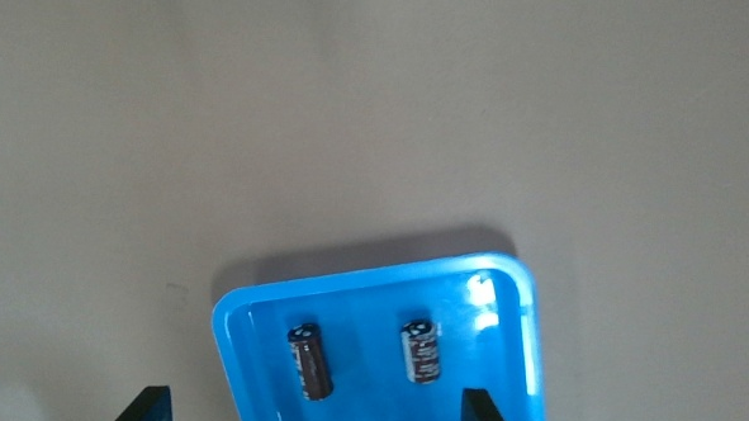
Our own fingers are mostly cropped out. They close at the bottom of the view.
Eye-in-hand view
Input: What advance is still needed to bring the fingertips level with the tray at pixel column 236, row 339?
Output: 9.9in.
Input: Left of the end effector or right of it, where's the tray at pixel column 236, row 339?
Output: Looks like left.
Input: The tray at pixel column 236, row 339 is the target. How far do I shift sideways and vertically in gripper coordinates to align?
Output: It's 3.4in left and 2.2in down in the gripper's frame.
